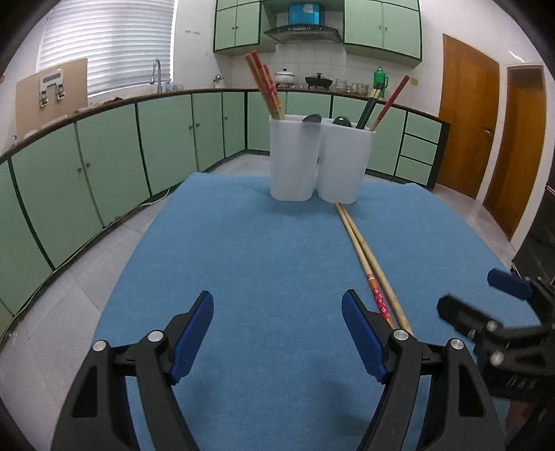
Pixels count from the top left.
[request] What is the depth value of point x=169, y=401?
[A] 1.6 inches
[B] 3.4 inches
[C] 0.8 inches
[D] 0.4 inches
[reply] [A] 1.6 inches
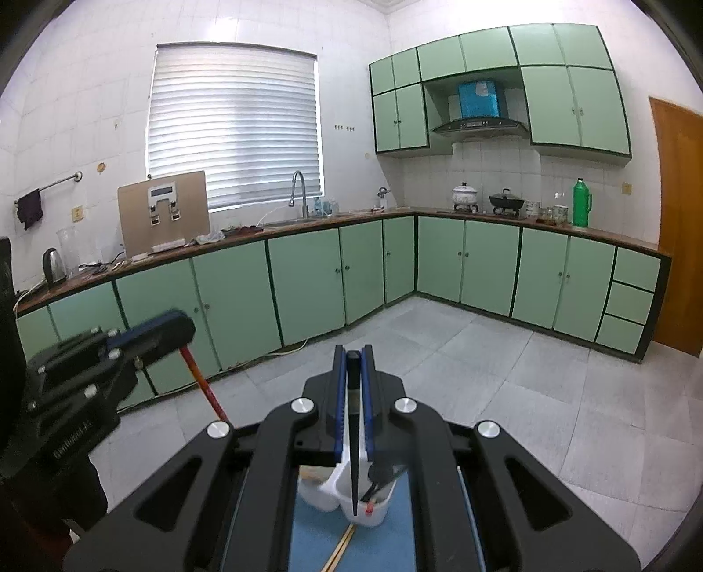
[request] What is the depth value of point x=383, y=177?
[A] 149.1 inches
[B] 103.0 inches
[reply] [B] 103.0 inches
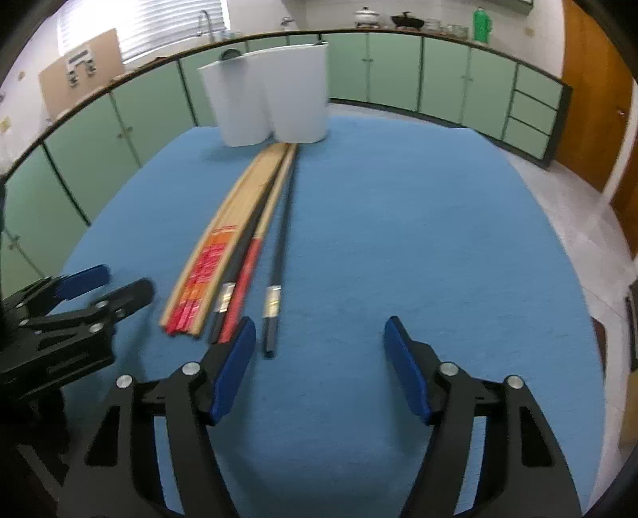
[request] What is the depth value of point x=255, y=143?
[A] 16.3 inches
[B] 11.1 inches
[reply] [B] 11.1 inches
